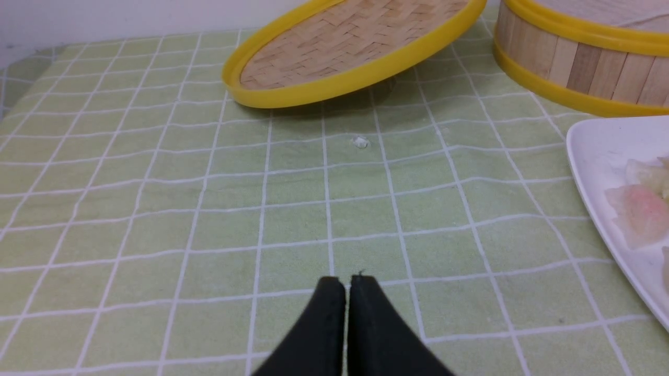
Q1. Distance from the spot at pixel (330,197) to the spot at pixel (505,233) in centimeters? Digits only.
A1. 12.2

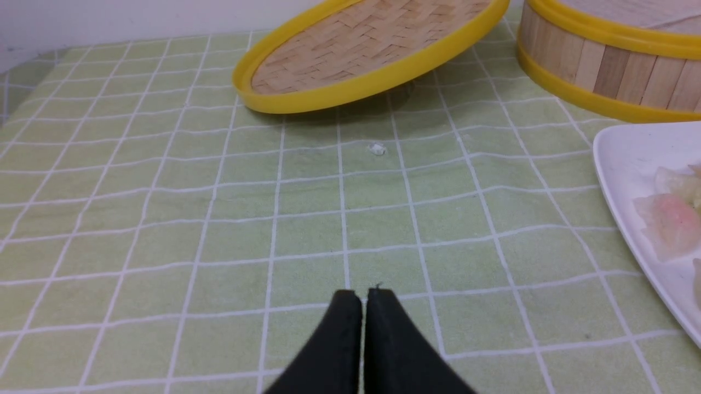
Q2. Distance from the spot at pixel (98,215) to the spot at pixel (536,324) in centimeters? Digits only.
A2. 30.1

